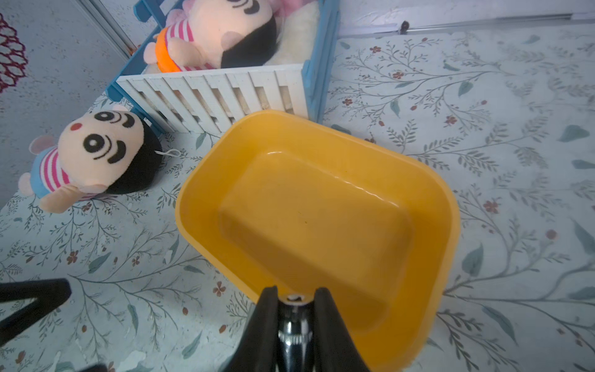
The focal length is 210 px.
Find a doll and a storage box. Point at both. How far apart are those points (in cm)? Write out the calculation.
Doll: pixel (218, 35), depth: about 25.3 cm
Storage box: pixel (315, 219), depth: about 24.5 cm
Difference in the image plane: about 23.8 cm
Depth difference = 25.3 - 24.5 = 0.8 cm
Total distance = sqrt(difference in the image plane^2 + depth difference^2) = sqrt(23.8^2 + 0.8^2) = 23.8 cm
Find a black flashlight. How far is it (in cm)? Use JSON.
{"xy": [294, 321], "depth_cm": 7.6}
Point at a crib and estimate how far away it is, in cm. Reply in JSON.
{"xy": [225, 93], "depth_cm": 26.9}
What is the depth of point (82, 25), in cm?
51.5
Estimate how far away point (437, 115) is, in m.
0.28
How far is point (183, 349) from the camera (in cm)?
21.5
